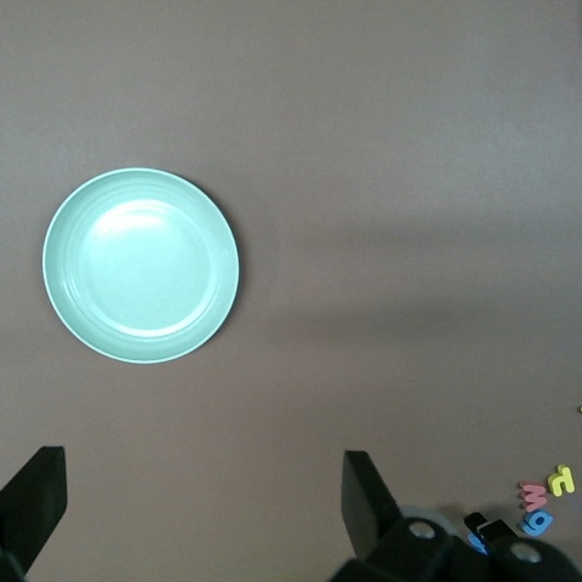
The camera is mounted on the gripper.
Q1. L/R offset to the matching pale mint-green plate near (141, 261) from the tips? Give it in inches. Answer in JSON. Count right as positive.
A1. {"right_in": -3.5}

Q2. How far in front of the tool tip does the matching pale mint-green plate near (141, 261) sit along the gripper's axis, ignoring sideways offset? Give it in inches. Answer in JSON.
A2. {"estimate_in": 13.3}

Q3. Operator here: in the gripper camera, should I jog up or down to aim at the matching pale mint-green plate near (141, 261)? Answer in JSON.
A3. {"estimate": "up"}

